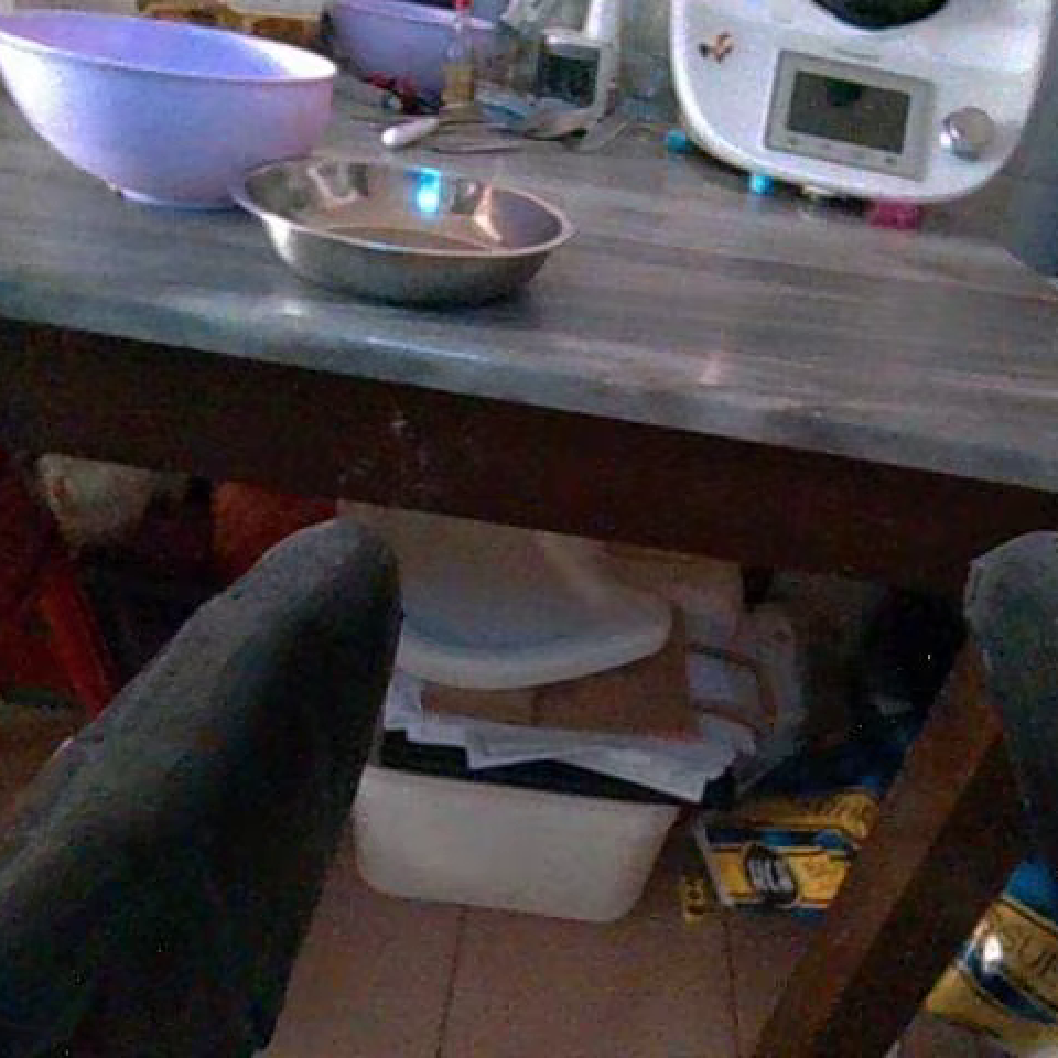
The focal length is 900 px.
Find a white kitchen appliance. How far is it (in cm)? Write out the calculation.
Location: (832, 98)
Opposite edges: (679, 101), (1030, 101)
Size in the image = 1030 - 679 = 351 px
Real size ≈ 26.7 cm
Distance = focal length * real size / size in the image = 900 * 26.7 / 351 = 68.5 cm
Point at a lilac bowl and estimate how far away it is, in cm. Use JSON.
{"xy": [166, 109], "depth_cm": 35.5}
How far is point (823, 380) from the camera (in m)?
0.38
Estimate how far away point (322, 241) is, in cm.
33.9
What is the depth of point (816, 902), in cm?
80.9
